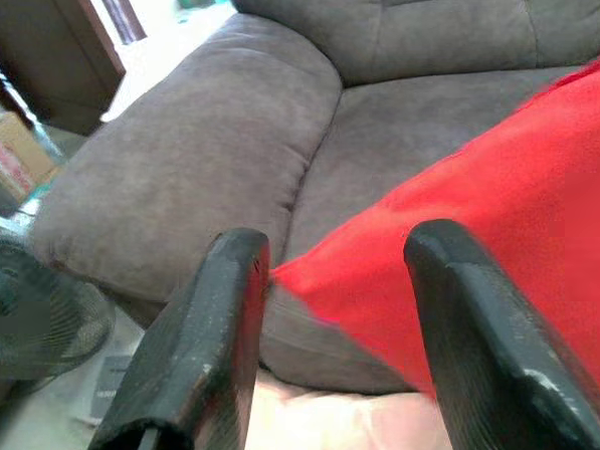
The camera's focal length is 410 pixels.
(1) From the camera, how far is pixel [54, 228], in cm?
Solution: 42.2cm.
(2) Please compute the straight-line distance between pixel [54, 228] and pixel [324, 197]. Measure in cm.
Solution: 29.8cm.
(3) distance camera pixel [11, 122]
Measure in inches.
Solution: 40.5in.
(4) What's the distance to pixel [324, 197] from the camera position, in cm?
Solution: 51.6cm.
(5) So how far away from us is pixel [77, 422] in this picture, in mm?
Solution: 841mm.
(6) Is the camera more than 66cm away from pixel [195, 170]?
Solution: No.
